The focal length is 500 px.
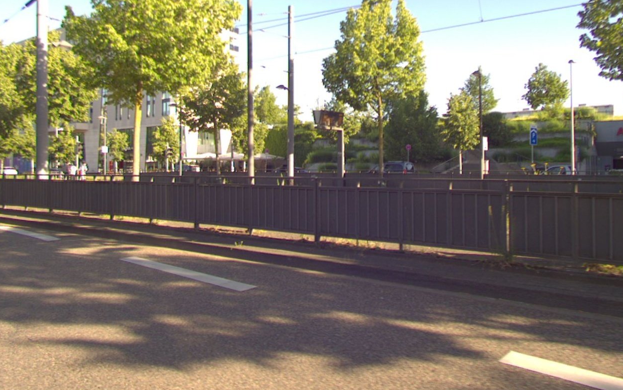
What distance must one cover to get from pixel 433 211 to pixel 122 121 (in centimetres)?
7765

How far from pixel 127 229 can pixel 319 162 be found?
151 feet

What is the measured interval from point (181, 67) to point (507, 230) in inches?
292

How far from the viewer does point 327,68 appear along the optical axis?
2109cm

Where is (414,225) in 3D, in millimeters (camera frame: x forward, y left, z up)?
(6583, -1350, -384)

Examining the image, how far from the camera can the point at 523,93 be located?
5466 centimetres

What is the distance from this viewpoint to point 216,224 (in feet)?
29.6

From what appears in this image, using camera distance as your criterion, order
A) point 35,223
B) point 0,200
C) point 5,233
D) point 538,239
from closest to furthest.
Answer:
1. point 538,239
2. point 5,233
3. point 35,223
4. point 0,200

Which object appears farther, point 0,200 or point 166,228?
point 0,200

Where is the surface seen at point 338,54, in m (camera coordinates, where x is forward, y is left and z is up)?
(20.92, -1.14, 5.84)

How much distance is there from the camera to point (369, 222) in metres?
7.02

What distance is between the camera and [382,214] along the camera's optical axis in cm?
688

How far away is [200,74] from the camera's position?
11059mm

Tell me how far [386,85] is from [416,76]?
1299 mm

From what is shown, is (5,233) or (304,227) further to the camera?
(5,233)

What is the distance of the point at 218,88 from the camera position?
24331mm

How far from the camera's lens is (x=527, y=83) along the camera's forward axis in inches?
2136

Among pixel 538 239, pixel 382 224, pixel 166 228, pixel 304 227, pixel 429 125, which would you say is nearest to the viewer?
pixel 538 239

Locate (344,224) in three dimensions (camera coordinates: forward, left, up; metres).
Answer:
(7.31, -0.48, -0.42)

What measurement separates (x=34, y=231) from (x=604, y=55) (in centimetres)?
1675

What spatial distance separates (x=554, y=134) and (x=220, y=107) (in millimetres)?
35393

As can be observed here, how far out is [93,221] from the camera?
11.3 metres

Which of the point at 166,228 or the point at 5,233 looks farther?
the point at 5,233
